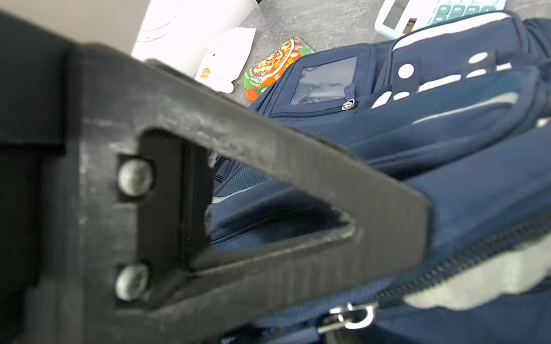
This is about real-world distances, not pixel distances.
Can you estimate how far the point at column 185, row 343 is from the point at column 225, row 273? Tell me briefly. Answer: approx 1.5 cm
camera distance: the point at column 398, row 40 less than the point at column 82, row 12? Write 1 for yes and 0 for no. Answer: 0
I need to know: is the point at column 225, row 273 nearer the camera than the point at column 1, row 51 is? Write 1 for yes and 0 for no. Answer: 0
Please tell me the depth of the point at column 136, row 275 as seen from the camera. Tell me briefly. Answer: Somewhere near 6.1 cm.
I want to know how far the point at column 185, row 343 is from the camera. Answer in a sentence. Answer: Its depth is about 6.2 cm.
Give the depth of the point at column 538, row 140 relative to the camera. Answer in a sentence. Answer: I'd estimate 7.1 cm.
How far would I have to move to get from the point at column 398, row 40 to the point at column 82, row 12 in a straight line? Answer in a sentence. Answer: My estimate is 34.6 cm.
